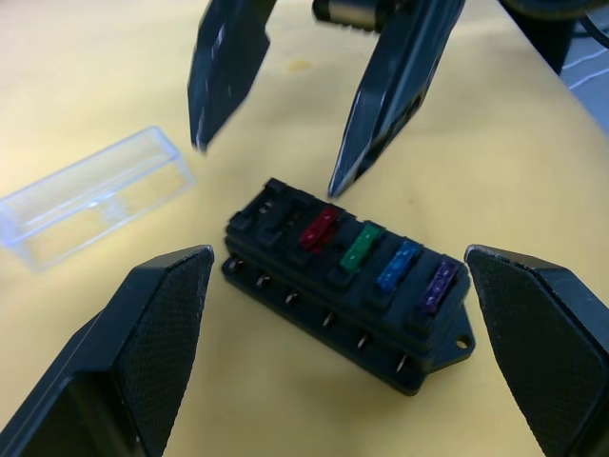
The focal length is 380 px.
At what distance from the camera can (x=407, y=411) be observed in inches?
4.79

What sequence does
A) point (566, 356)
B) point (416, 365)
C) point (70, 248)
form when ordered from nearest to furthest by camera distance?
point (566, 356) → point (416, 365) → point (70, 248)

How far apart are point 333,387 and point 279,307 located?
3.5 centimetres

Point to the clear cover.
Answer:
[94, 199]

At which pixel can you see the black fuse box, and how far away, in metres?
(314, 315), 0.142 metres

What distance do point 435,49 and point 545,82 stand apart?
184 mm

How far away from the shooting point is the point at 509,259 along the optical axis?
0.08 metres

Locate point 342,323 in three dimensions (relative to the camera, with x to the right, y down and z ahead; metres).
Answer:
(0.015, 0.036, 0.138)

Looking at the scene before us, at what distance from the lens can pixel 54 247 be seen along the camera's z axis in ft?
0.61

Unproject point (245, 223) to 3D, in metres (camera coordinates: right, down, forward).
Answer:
(-0.023, -0.001, 0.150)

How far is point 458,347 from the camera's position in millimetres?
133

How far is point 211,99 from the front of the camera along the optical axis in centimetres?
12.6

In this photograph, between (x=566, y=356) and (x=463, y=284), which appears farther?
(x=463, y=284)

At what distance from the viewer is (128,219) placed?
0.628ft

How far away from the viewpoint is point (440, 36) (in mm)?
102

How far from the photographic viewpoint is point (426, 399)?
12.3cm

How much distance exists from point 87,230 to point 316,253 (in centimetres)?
12.6

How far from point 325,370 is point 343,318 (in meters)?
0.02
